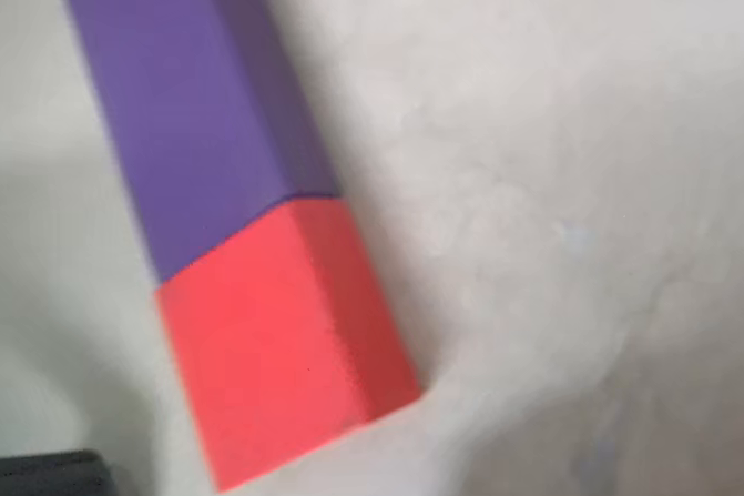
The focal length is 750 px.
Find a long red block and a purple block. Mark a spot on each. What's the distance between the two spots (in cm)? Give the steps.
Long red block: pixel (281, 324), depth ~ 9.7 cm
Purple block: pixel (214, 134), depth ~ 10.4 cm
Gap across the image ~ 2.6 cm
Depth gap = 10.4 - 9.7 = 0.7 cm
Total distance = sqrt(gap across the image**2 + depth gap**2) = sqrt(2.6**2 + 0.7**2) = 2.7 cm
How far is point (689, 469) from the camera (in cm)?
8.5
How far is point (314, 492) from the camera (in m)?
0.11
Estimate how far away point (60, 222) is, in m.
0.14
